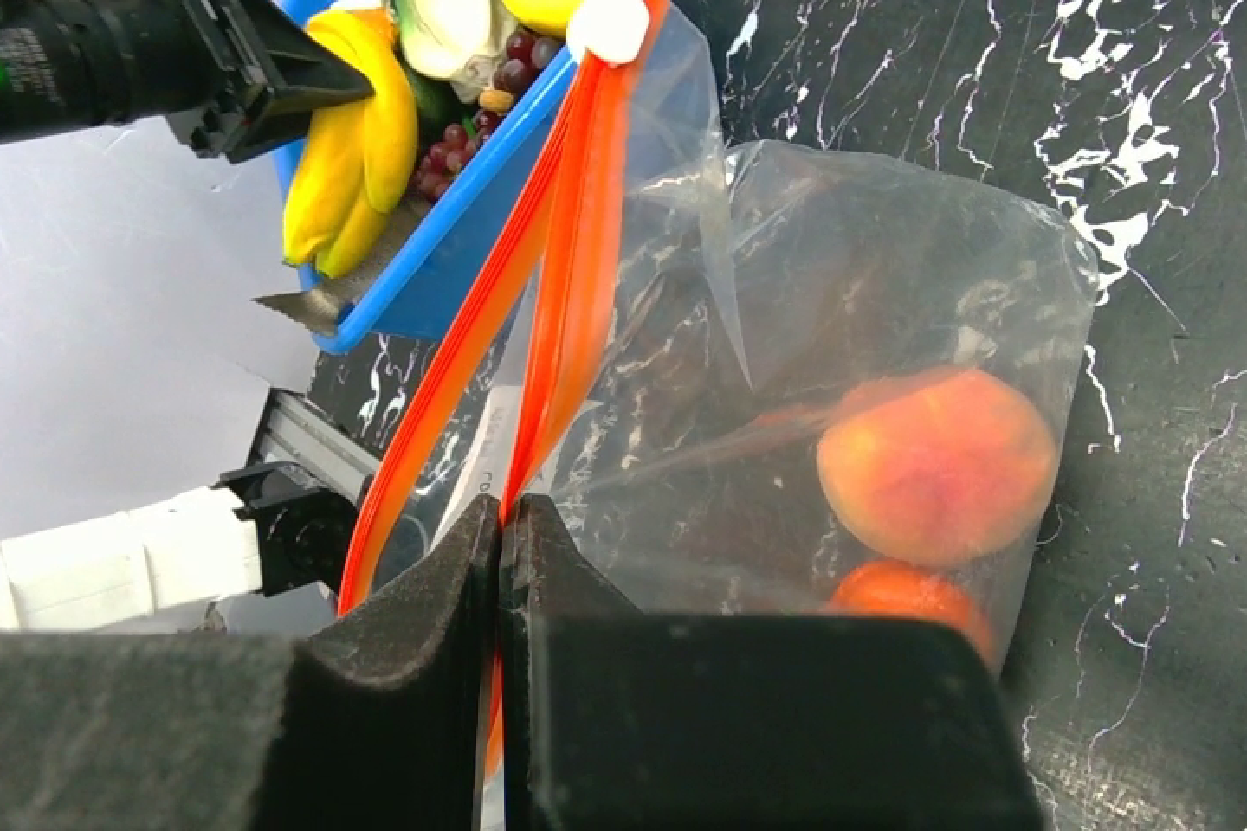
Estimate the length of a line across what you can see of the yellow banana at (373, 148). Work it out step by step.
Actual size ≈ 6.3 cm
Edge pixels: (307, 141), (416, 154)
Apparent size = √((416 − 307)² + (154 − 141)²) = 110 px
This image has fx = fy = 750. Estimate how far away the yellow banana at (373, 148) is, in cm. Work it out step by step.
Depth = focal length × actual size ÷ apparent size = 750 × 6.3 ÷ 110 = 43.0 cm
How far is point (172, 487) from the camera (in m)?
0.749
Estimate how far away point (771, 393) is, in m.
0.344
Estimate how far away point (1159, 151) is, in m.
0.294
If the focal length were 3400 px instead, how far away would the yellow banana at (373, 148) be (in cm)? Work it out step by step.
Depth = focal length × actual size ÷ apparent size = 3400 × 6.3 ÷ 110 = 194.7 cm
